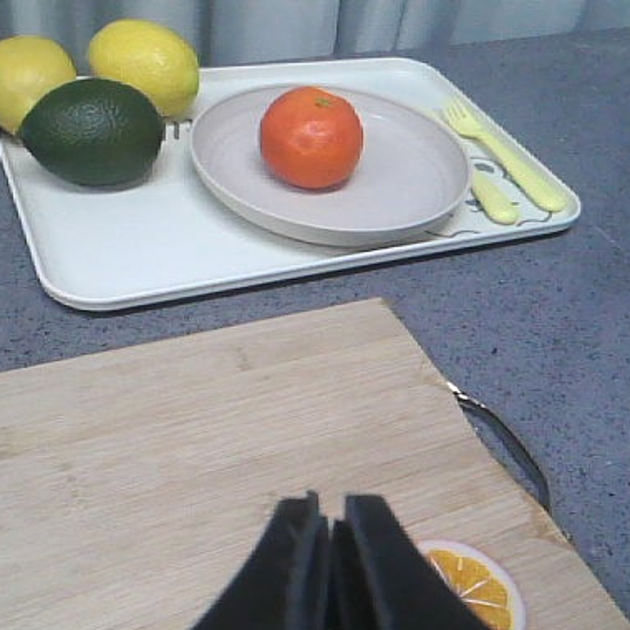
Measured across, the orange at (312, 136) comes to 6.9 centimetres.
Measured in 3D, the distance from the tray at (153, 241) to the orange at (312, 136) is 12.4 centimetres.
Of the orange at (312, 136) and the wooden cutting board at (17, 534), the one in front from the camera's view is the wooden cutting board.
